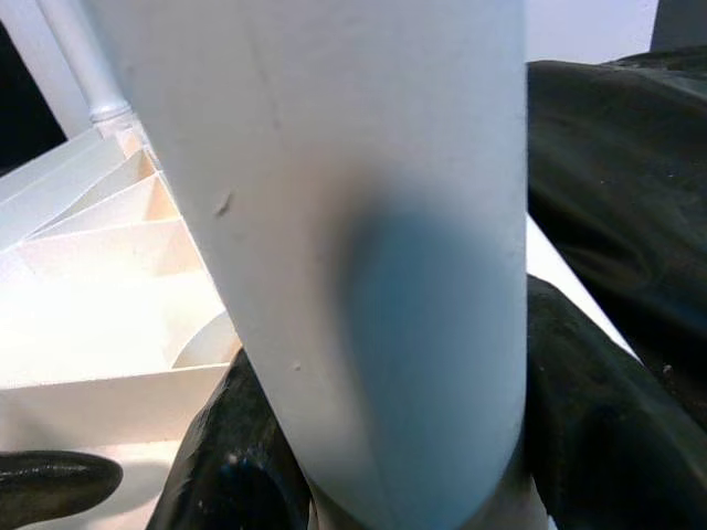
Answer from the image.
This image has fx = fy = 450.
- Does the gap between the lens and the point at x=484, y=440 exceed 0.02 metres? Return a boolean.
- True
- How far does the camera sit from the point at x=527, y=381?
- Roughly 6.2 centimetres
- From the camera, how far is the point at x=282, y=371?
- Roughly 5.5 centimetres
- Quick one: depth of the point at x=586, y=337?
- Roughly 6.3 centimetres
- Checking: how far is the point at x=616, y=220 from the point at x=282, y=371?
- Roughly 24.8 centimetres
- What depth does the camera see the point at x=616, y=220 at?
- Roughly 24.6 centimetres
